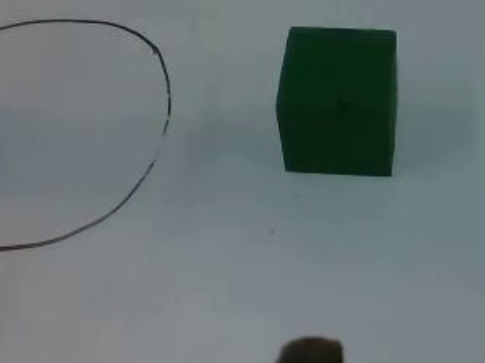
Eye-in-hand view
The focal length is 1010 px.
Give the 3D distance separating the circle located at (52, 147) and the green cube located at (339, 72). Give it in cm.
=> 15.1
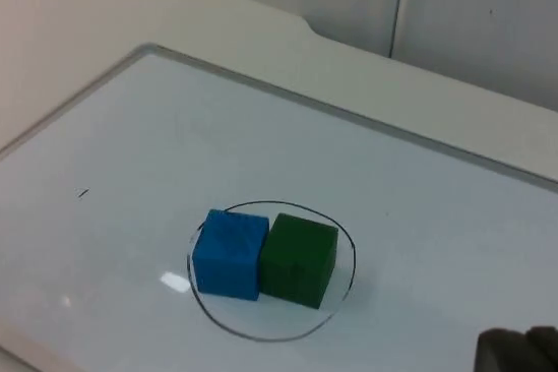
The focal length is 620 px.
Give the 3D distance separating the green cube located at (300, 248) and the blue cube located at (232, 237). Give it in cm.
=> 5.2
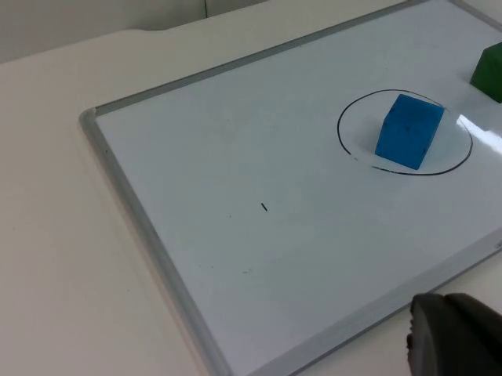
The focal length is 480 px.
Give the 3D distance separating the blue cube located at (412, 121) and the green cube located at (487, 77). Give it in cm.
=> 16.7
